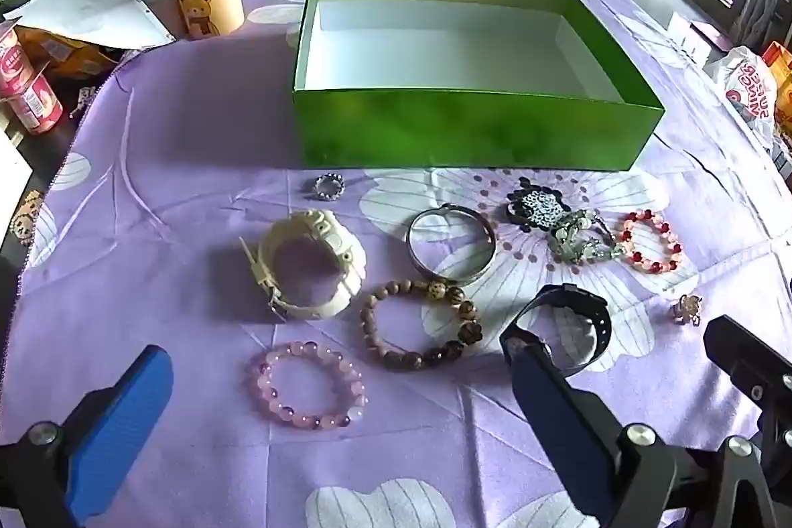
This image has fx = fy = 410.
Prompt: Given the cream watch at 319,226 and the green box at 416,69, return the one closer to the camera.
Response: The cream watch is closer to the camera.

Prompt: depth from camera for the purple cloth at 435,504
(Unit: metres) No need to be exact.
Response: Maybe 0.18 m.

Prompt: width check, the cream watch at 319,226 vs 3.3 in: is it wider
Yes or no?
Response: no

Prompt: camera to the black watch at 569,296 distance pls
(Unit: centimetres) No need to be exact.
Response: 22 cm.

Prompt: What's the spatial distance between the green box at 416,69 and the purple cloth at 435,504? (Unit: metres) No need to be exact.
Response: Approximately 0.35 m.

